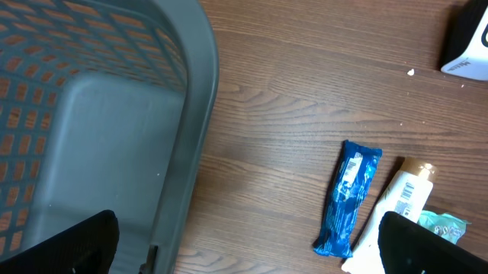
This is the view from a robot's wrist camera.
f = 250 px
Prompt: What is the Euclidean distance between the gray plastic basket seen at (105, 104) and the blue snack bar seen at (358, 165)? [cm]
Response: 42.2 cm

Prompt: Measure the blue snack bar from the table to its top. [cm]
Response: 3.6 cm

